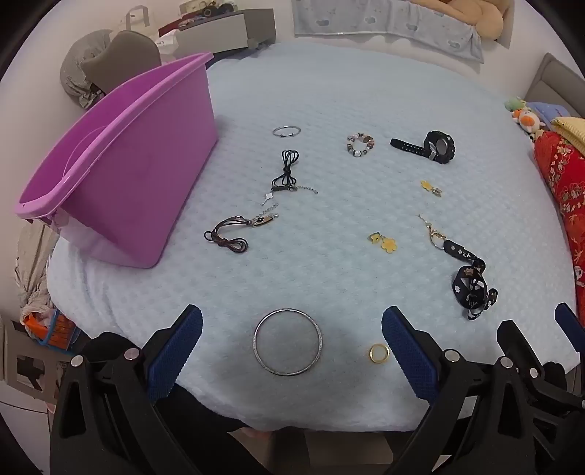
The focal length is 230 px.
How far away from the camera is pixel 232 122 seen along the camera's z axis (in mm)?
433

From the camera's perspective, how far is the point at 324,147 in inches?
14.42

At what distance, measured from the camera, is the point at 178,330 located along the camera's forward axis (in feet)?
0.274

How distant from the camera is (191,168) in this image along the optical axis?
1.038 ft

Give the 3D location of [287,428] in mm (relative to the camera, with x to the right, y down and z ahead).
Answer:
(-5, 205, 188)

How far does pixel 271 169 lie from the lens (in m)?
0.343

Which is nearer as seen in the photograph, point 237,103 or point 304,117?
point 304,117

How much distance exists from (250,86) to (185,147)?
1.376ft

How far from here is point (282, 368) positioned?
0.205 meters

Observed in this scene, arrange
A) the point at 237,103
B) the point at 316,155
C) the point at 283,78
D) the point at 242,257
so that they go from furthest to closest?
the point at 283,78
the point at 237,103
the point at 316,155
the point at 242,257

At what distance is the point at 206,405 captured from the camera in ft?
0.631

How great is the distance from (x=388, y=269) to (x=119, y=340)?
1.184 ft

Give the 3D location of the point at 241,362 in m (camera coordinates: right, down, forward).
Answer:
(-0.054, 0.124, 0.209)

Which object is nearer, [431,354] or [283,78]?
[431,354]

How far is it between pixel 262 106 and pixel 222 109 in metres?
0.106

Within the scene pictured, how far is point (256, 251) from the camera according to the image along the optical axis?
0.889ft

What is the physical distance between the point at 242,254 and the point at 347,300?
0.447ft

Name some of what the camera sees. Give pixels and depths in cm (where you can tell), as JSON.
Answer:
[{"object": "thin silver bangle", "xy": [285, 130]}, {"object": "black lanyard", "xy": [470, 285], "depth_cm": 22.0}, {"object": "large silver bangle", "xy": [287, 342]}, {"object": "purple bin", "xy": [121, 176], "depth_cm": 16.9}, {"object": "gold ring", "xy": [378, 353]}, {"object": "beaded bracelet", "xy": [361, 144]}]
